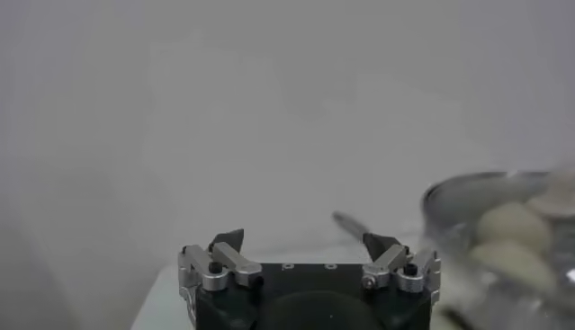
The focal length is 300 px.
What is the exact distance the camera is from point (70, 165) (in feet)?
1.792

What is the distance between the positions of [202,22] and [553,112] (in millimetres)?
701

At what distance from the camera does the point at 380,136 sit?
57.9 cm

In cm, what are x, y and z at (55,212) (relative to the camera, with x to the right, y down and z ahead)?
(-45.1, 9.3, 57.0)

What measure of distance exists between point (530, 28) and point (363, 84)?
1.030 feet

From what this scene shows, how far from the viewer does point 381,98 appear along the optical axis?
55.2cm

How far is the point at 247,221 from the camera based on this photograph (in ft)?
2.053

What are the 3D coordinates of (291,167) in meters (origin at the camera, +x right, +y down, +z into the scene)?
(0.007, 0.005, 0.594)

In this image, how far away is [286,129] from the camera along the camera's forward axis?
0.566 m

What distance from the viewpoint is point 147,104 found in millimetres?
526

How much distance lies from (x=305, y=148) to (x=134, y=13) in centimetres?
37.0

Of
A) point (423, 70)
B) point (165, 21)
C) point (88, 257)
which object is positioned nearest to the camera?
point (165, 21)

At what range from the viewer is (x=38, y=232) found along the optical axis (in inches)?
22.73

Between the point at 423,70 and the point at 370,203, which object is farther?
the point at 370,203

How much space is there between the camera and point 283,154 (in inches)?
22.94

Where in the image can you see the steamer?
(503, 235)

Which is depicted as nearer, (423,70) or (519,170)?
(423,70)

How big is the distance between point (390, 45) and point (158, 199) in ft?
1.719
